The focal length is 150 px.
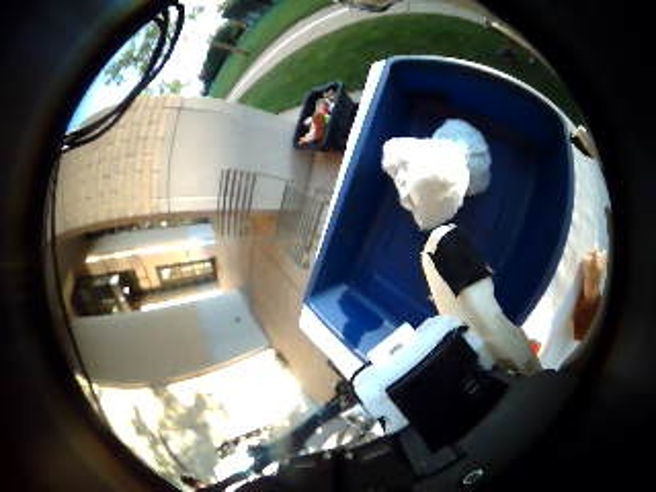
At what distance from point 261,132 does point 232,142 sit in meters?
0.239

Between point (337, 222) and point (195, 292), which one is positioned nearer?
point (337, 222)

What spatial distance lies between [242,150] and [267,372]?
137.94 inches

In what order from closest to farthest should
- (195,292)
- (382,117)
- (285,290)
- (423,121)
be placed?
(382,117), (423,121), (285,290), (195,292)

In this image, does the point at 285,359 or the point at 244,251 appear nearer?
the point at 285,359

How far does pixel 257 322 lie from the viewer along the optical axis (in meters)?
3.229

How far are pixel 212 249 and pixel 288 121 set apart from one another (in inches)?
202.29

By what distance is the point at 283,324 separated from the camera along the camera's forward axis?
226.2cm

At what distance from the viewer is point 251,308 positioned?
3336mm

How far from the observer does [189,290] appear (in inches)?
141.18

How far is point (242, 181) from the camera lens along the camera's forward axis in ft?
3.473

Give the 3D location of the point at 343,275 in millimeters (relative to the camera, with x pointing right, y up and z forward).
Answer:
(31, -63, 283)

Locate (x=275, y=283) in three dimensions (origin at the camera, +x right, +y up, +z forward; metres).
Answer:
(-0.766, -0.634, 2.235)

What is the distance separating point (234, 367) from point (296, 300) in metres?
2.173

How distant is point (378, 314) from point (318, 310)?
108 mm

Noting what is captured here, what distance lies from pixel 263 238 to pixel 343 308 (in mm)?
2350

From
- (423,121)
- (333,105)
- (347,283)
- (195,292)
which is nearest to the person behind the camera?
(423,121)

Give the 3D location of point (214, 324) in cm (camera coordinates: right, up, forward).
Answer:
(-258.6, -191.5, 280.6)

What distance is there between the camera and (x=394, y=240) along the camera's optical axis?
0.762ft

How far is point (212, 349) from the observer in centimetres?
228.3

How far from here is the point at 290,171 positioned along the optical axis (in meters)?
1.297

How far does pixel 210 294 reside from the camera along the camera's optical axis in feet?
12.254

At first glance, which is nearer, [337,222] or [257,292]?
[337,222]
